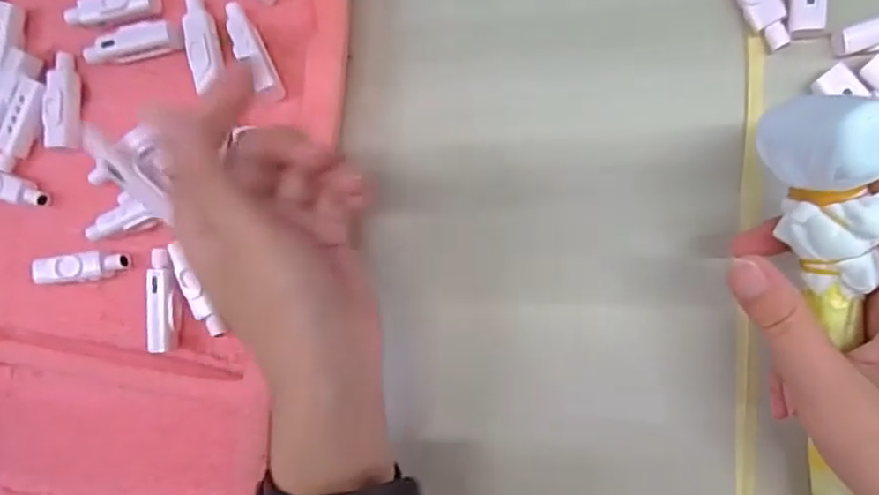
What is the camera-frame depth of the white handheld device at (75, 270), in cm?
34.3
